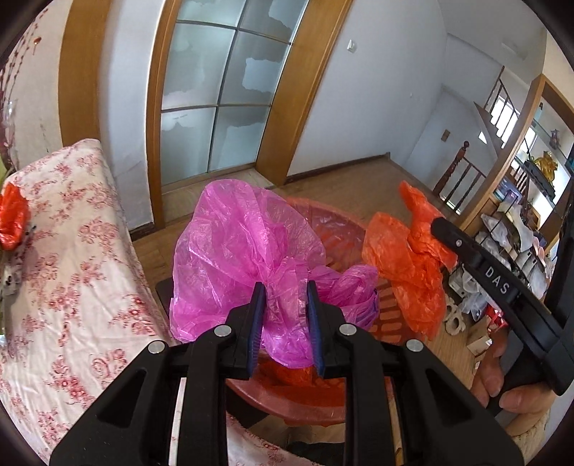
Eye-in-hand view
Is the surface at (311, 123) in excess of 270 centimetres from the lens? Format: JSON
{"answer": false}
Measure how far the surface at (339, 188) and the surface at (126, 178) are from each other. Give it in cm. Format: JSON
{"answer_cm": 178.1}
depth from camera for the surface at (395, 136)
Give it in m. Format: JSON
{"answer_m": 3.015}
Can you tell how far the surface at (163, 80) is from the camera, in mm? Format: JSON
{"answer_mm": 587}
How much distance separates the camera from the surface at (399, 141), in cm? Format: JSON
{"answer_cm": 336.8}
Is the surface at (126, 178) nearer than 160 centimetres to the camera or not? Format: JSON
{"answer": true}
